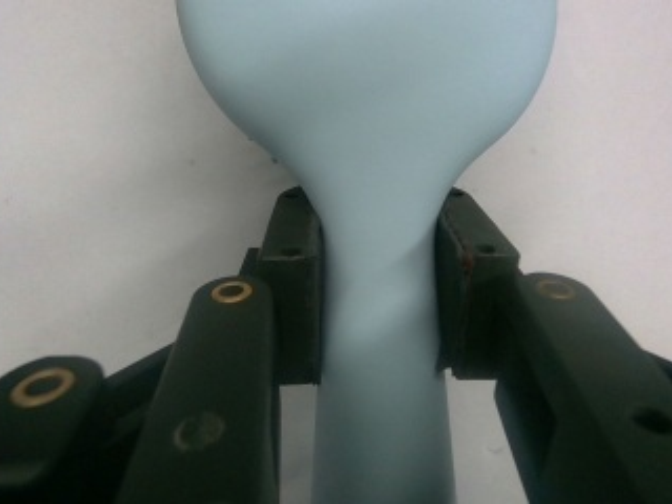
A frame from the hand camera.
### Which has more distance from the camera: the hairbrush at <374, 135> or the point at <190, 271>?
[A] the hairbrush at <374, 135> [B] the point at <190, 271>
B

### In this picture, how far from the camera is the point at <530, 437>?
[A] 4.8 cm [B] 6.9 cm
B

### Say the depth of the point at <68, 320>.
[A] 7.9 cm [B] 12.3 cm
B

